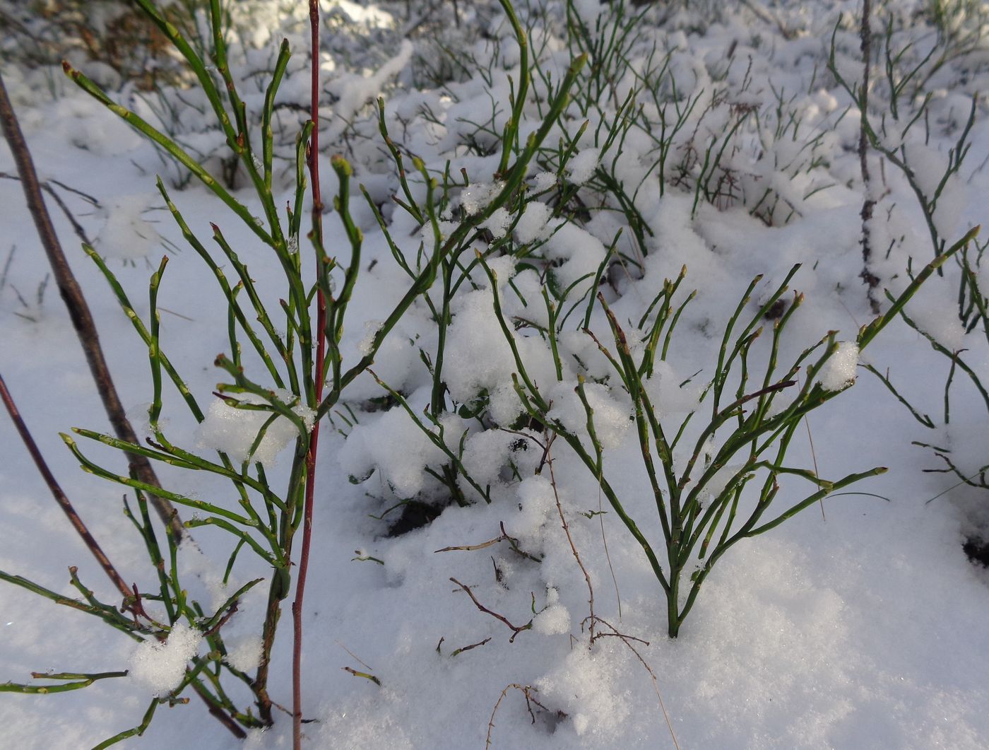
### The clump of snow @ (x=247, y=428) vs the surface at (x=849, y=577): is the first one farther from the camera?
No

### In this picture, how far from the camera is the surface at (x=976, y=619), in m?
0.21 metres

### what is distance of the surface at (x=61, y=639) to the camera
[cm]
24 centimetres

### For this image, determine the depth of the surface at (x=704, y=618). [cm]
22 centimetres

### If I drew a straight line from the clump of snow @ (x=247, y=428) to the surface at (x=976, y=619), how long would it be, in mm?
229 millimetres

